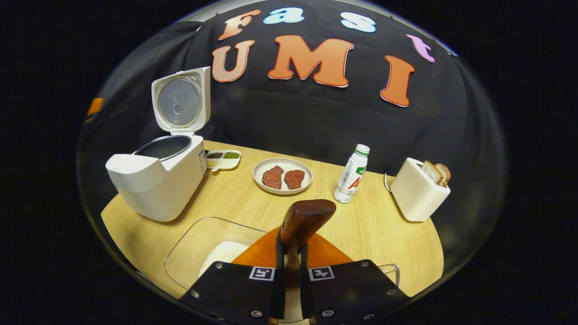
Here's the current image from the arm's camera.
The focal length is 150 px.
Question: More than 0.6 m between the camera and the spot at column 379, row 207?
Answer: no

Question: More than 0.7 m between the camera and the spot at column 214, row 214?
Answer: no

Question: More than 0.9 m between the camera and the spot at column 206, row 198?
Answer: no

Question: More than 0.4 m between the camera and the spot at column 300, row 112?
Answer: yes

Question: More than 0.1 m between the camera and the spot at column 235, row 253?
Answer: yes

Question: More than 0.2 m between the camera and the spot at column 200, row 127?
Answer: yes

